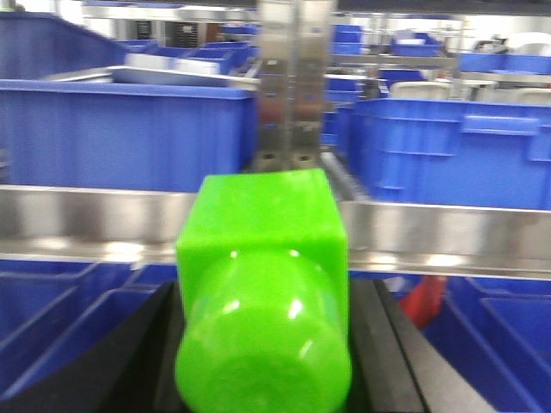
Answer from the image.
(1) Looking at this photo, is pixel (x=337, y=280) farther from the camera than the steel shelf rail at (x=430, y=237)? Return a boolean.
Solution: false
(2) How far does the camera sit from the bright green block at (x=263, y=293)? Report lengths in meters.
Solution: roughly 0.075 m
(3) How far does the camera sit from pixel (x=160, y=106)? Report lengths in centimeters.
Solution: roughly 59.4 cm
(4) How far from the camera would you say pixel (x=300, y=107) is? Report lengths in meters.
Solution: roughly 0.663 m
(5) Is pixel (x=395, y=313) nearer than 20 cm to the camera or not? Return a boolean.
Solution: true
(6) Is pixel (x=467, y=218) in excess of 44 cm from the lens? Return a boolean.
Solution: true
